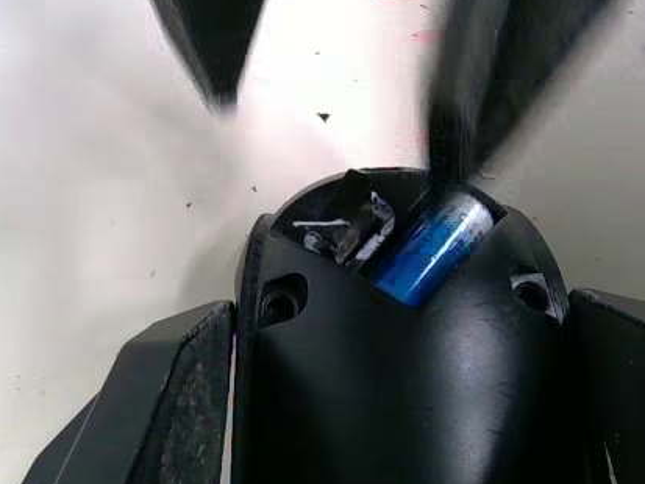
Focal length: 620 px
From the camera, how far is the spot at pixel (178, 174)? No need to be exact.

~14 cm

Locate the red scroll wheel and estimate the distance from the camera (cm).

No red scroll wheel in view

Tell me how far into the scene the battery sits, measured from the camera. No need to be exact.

~10 cm

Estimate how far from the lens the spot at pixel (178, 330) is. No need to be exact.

~8 cm

